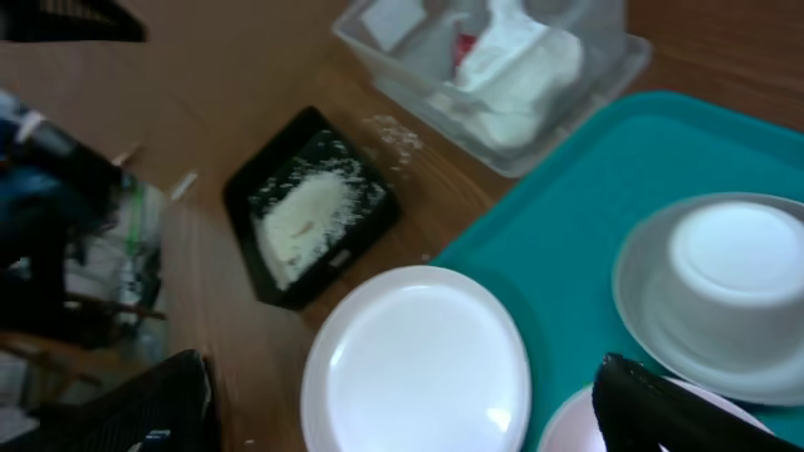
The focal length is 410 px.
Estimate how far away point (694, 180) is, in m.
0.306
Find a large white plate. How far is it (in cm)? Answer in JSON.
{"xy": [417, 383], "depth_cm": 32.4}
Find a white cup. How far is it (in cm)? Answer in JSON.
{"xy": [730, 308], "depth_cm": 18.8}
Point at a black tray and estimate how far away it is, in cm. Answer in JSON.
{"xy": [292, 145], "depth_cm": 60.8}
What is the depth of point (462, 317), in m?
0.329
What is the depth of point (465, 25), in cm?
55.3
